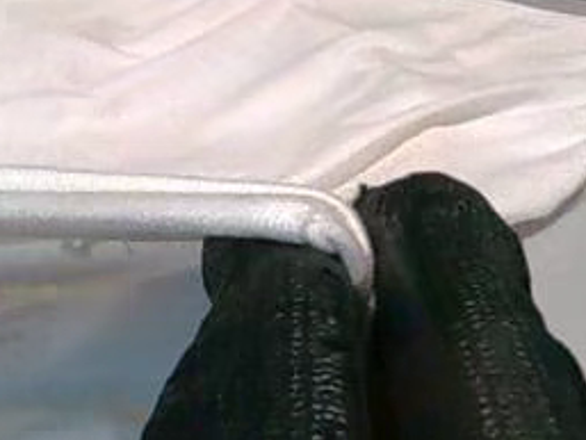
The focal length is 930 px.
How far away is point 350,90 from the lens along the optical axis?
1.413 ft

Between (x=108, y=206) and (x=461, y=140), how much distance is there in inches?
12.65

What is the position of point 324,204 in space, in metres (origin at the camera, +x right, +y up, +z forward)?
(0.003, 0.002, 0.085)

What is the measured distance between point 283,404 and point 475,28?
1.532ft

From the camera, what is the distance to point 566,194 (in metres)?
0.361

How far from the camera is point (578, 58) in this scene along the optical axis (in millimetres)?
473

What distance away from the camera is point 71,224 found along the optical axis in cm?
7.9

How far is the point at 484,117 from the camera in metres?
0.407

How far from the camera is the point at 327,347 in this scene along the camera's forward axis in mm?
68

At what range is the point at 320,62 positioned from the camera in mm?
455

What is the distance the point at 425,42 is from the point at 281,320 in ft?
1.419

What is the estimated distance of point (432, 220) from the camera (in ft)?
0.276

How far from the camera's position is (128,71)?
446 millimetres

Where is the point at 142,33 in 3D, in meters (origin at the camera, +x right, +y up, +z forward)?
(-0.082, 0.102, 0.486)

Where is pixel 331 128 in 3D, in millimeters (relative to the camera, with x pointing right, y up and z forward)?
(16, 41, 400)
